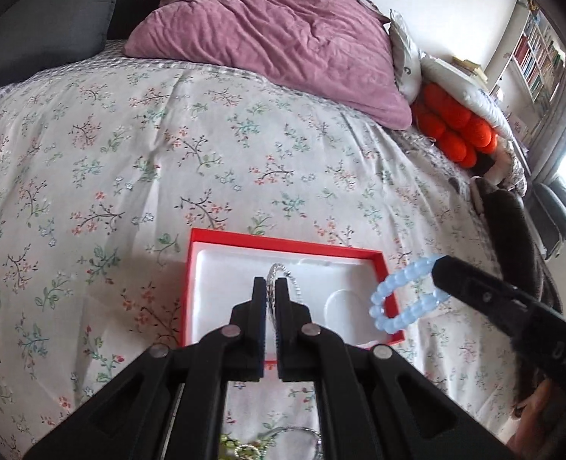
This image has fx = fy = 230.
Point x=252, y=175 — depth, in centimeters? 27.4cm.
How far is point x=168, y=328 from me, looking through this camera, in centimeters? 15.7cm.
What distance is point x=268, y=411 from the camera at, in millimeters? 145mm.
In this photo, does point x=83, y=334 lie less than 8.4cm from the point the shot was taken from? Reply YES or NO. NO.
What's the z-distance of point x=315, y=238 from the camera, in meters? 0.261m.
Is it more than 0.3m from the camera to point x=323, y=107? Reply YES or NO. YES.
